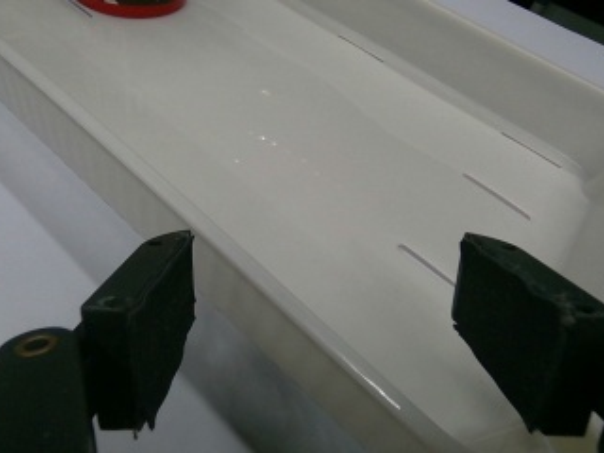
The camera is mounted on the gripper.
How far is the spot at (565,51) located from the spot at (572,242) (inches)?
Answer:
It comes to 9.5 in.
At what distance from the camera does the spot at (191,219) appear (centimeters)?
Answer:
The depth is 10.0 cm.
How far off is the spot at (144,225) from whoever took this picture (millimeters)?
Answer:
Around 122 mm.
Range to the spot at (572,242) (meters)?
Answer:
Close to 0.182 m.
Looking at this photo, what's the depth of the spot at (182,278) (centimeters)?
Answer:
7.9 cm, roughly.
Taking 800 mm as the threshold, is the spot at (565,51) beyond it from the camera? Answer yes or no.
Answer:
no
